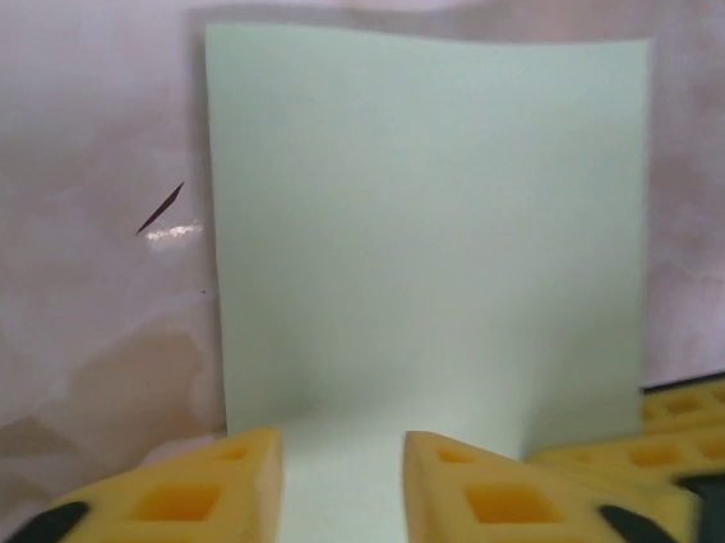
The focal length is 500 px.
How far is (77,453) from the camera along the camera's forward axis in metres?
0.092

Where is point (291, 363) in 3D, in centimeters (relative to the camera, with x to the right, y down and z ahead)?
(-1.6, 2.1, 11.2)

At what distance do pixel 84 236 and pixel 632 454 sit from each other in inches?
4.35

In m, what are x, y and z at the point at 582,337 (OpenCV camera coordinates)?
(0.072, 0.021, 0.167)

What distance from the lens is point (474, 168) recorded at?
0.135 meters

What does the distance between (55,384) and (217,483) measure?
4.2 centimetres

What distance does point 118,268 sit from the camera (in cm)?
9.3

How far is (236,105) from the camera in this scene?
0.102 metres

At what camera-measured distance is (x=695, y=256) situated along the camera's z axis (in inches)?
7.82

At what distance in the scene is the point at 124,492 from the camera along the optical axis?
0.216ft

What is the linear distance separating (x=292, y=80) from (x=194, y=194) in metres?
0.033

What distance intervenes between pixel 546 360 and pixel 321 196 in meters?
0.092

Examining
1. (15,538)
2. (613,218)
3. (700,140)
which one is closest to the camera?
(15,538)

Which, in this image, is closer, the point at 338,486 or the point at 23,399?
the point at 23,399

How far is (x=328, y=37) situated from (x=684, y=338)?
0.178 meters

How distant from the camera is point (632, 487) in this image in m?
0.085

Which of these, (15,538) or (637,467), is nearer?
(15,538)

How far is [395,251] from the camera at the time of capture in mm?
124

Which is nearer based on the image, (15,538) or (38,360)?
(15,538)

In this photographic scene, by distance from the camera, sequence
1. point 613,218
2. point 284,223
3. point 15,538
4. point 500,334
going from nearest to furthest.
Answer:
point 15,538
point 284,223
point 500,334
point 613,218

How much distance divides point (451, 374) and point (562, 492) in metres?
0.069

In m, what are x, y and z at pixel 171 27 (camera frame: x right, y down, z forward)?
(-0.037, -0.047, 0.094)

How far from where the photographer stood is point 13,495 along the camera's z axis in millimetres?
87
